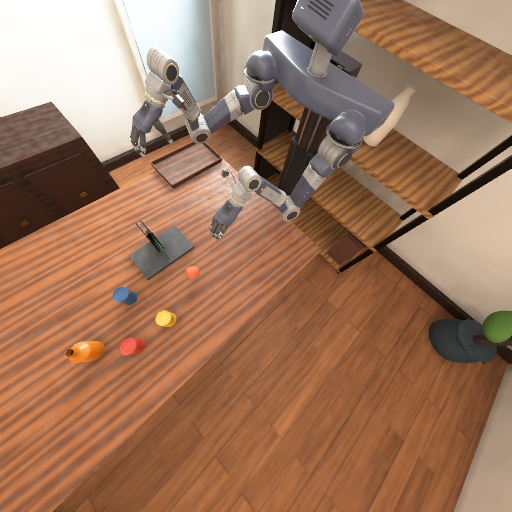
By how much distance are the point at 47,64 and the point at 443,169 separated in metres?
2.62

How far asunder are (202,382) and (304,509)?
3.238 feet

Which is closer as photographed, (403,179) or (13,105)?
(403,179)

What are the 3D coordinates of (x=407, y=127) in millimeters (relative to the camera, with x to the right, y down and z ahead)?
(1003, -851, 1314)

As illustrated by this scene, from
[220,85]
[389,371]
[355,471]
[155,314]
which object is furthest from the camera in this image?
[220,85]

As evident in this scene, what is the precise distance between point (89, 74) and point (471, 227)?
9.869 feet

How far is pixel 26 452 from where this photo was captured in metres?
0.66

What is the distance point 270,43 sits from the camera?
721 millimetres

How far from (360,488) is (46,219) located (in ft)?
9.23

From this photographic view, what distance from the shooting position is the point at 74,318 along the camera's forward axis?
2.716 feet

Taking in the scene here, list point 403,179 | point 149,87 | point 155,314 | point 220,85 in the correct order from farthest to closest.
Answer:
1. point 220,85
2. point 403,179
3. point 155,314
4. point 149,87

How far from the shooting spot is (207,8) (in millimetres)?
1636

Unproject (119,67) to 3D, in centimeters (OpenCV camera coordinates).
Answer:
(-109.2, -150.8, 158.8)

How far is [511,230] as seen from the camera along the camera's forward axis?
1.25 metres

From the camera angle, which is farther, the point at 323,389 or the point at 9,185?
the point at 323,389

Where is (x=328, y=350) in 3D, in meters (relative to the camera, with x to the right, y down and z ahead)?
(0.595, 0.775, 1.628)

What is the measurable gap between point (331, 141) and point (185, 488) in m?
2.03

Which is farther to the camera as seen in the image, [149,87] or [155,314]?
[155,314]

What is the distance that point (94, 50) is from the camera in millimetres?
1432

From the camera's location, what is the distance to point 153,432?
1.31 metres

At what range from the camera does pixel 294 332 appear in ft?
5.42

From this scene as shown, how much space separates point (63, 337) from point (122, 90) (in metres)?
2.00

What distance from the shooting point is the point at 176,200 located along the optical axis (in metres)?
1.11
